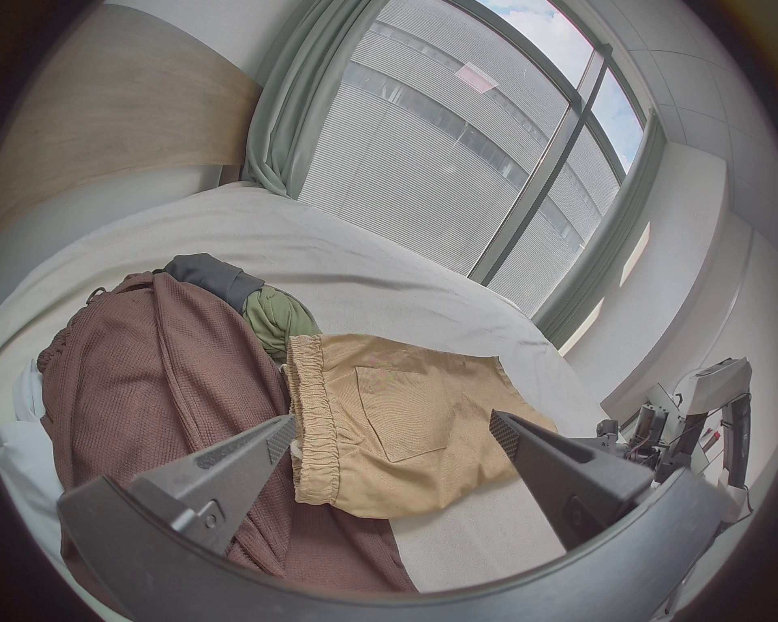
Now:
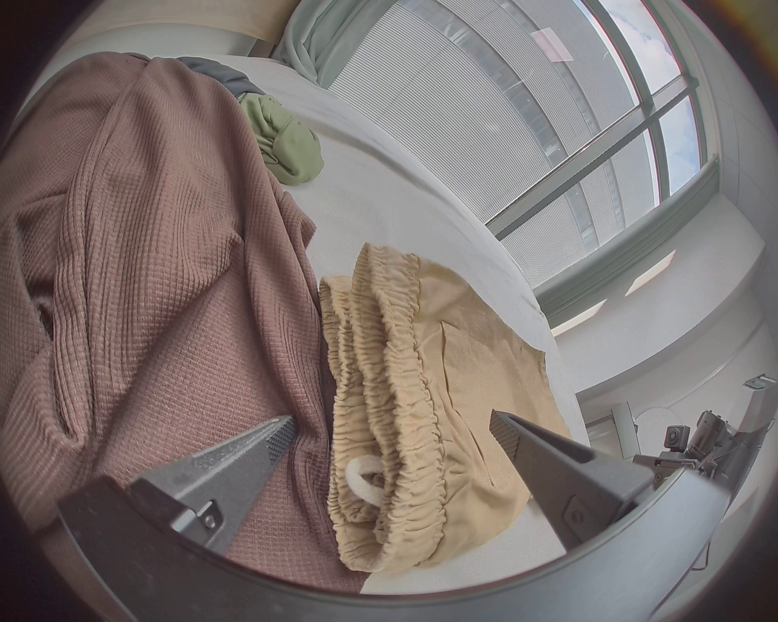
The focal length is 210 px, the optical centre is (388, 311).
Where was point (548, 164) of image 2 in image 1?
[514, 189]
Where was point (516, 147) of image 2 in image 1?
[480, 186]
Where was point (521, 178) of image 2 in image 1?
[495, 211]
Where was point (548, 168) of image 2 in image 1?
[514, 191]
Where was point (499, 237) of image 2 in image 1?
[492, 271]
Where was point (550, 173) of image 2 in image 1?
[519, 196]
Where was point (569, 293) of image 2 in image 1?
[575, 296]
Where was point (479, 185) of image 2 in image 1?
[459, 231]
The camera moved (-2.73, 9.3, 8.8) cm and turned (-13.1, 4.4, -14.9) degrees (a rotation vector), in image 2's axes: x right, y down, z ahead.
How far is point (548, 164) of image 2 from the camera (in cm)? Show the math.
Match in image 1: (514, 189)
Lens distortion: too large to triangulate
Depth by eye: about 94.4 cm
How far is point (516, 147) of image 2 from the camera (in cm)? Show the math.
Match in image 1: (480, 186)
Lens distortion: too large to triangulate
Depth by eye: about 89.9 cm
